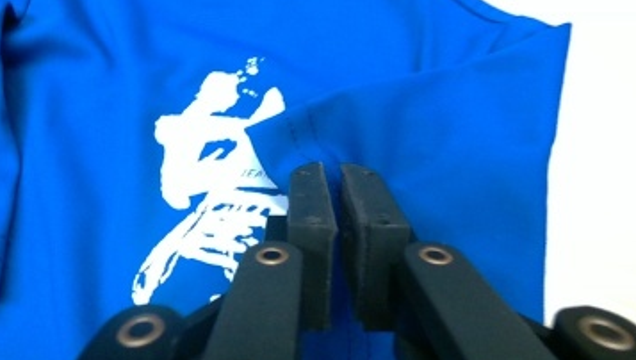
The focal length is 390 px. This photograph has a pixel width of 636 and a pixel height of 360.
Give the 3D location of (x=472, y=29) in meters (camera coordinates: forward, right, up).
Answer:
(0.138, 0.054, 0.053)

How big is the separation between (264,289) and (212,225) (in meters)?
0.038

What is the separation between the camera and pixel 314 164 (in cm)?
10.4

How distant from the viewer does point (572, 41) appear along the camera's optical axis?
147 mm

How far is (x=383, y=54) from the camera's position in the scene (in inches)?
5.19

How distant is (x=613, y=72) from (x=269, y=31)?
0.124m

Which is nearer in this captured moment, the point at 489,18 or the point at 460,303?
the point at 460,303

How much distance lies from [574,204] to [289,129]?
9.2cm

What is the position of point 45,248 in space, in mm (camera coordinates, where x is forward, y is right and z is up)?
(91, -66, -17)

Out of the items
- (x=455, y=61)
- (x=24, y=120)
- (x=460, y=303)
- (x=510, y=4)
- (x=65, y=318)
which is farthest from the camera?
(x=510, y=4)

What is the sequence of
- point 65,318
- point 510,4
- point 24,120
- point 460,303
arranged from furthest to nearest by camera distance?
1. point 510,4
2. point 24,120
3. point 65,318
4. point 460,303

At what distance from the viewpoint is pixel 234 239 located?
0.094 metres

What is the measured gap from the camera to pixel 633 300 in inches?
4.56

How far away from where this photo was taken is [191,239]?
94 millimetres

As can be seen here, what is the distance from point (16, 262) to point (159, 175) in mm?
39

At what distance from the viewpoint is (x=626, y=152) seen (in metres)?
0.132

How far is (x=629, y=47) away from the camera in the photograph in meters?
0.148

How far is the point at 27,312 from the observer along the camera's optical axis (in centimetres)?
8.7

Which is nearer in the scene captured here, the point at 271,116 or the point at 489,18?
the point at 271,116

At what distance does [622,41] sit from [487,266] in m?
0.116

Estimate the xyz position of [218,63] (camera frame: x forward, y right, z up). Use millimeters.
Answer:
(125, -33, 39)

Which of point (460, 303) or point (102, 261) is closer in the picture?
point (460, 303)
